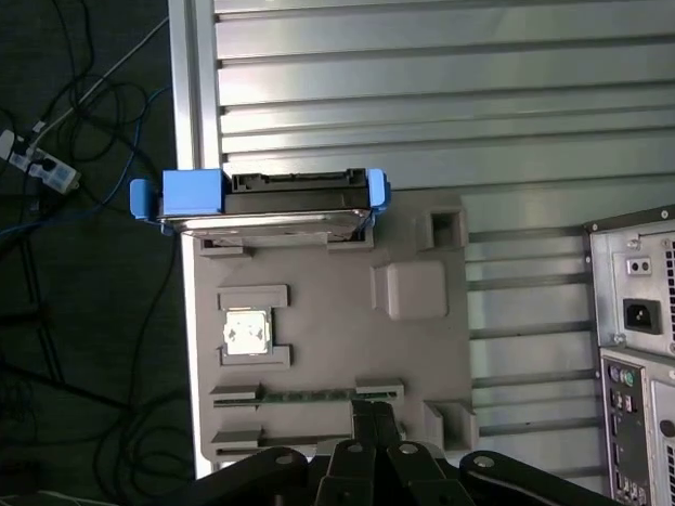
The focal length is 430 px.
**The surface at (352, 468) closer than 250mm to the lens? Write 1 for yes and 0 for no.**
1

**I'd like to know which is nearer the camera: the surface at (36, 306) or the surface at (246, 403).**
The surface at (246, 403)

**Say the depth of the surface at (541, 358).**
Approx. 349mm

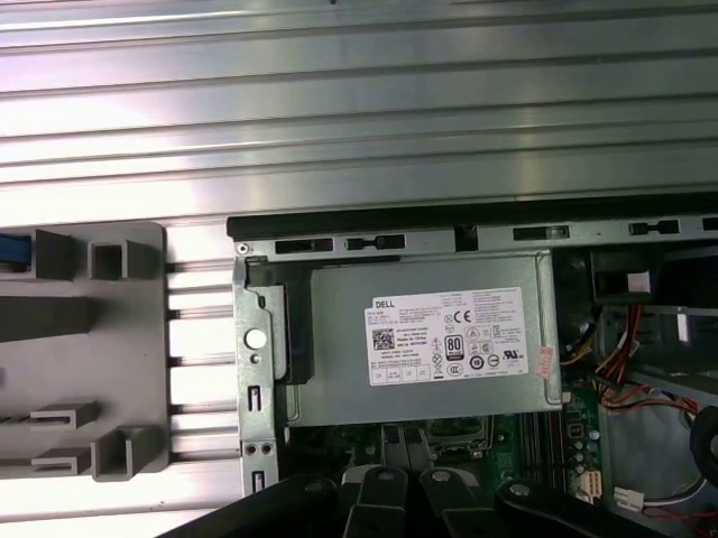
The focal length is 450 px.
**The surface at (71, 426) closer than 200mm to the lens? Write 1 for yes and 0 for no.**
0

**I'd like to know which is nearer the camera: the surface at (413, 322) or the surface at (172, 20).**
The surface at (413, 322)

**Say the depth of the surface at (582, 270).**
Approx. 365mm

